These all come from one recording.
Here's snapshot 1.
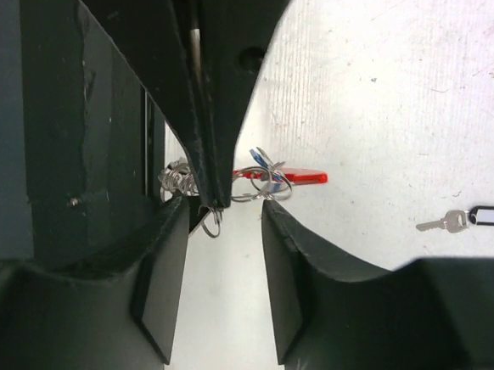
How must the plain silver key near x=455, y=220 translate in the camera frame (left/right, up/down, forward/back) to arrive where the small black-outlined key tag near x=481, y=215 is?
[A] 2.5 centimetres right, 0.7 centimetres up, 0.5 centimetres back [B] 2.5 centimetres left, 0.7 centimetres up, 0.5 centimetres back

A

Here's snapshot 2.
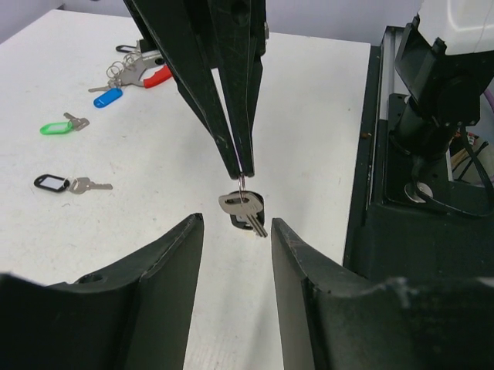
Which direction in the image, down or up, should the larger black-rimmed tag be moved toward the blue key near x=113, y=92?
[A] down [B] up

B

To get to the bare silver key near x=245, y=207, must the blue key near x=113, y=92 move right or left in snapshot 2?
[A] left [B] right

B

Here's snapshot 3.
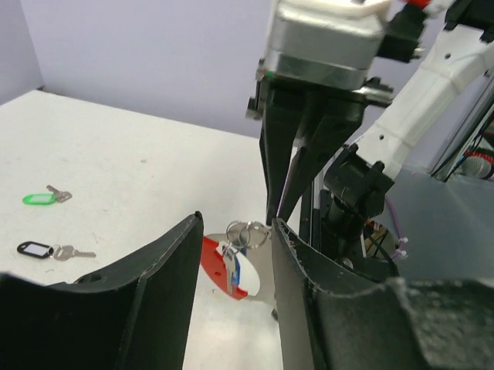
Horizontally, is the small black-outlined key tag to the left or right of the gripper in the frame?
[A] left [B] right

A

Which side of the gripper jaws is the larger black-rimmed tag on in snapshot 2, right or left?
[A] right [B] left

B

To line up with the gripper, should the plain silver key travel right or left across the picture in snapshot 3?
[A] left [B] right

B

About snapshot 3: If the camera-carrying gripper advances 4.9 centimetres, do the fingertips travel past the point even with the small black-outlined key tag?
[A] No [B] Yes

A

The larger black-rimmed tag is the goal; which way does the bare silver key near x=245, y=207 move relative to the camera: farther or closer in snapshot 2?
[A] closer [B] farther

B

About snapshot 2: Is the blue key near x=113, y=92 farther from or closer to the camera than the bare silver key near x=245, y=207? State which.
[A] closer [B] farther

B

